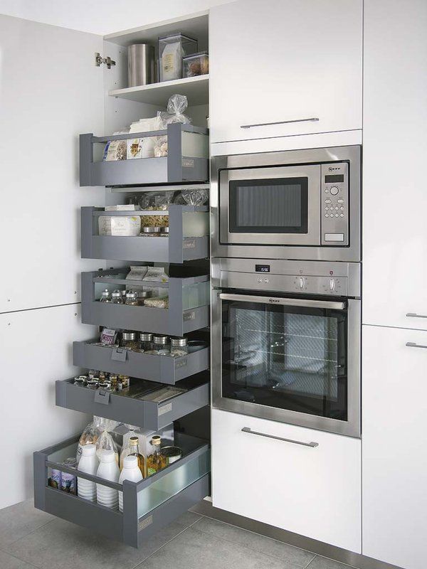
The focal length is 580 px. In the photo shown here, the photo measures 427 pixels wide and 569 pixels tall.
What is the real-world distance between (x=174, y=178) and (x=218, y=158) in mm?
196

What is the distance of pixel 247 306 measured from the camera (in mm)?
2174

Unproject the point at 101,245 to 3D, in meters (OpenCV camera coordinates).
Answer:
(-0.45, -0.15, 2.32)

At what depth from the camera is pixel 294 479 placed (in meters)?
2.11

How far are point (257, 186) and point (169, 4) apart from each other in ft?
3.81

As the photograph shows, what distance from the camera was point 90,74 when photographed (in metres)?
2.45

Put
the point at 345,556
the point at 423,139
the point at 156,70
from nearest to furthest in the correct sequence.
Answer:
the point at 423,139 → the point at 345,556 → the point at 156,70

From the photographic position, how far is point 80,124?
7.95 ft

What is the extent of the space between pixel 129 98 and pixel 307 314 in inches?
51.7

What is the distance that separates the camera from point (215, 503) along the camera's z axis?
2334 mm

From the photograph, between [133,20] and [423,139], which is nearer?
[423,139]

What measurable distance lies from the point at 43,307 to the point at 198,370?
670 mm

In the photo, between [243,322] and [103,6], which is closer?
[243,322]

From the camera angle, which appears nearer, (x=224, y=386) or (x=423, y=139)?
(x=423, y=139)

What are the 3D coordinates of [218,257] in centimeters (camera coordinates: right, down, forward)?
(2, -10, 221)

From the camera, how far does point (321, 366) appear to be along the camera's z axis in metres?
2.04

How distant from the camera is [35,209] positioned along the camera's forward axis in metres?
2.27

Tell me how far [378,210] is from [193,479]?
4.10 ft

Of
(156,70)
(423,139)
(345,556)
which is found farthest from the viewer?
(156,70)

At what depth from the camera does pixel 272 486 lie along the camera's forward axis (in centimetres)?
217

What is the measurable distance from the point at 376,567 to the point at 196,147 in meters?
1.65

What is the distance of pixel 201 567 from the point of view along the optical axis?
2129 mm

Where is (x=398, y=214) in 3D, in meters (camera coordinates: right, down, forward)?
(0.59, -0.22, 1.83)
